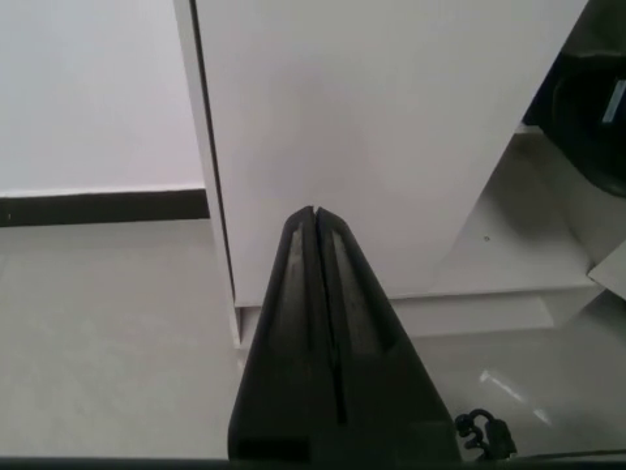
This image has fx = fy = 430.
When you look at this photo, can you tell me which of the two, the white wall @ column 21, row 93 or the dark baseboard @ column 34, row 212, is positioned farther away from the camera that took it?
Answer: The dark baseboard.
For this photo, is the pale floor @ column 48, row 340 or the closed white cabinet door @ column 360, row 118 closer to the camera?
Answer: The closed white cabinet door.
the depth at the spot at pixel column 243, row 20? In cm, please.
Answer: 22.3 cm.
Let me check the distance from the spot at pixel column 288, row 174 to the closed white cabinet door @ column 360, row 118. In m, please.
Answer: 0.065 m.
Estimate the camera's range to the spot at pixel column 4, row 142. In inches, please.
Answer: 19.6 in.
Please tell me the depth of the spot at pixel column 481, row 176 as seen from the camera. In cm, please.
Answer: 33.6 cm.
